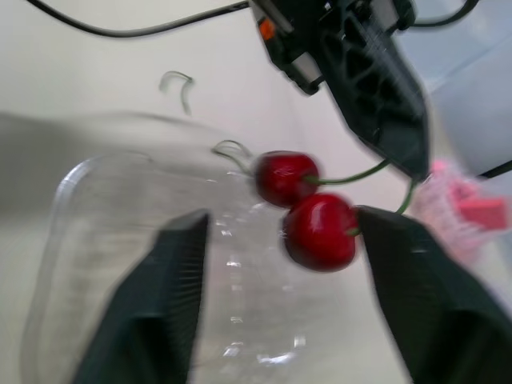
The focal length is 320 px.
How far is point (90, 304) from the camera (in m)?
0.221
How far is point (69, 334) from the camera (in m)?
0.209
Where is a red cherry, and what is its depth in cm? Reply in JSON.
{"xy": [318, 244], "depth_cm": 10.0}
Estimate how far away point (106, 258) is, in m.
0.239
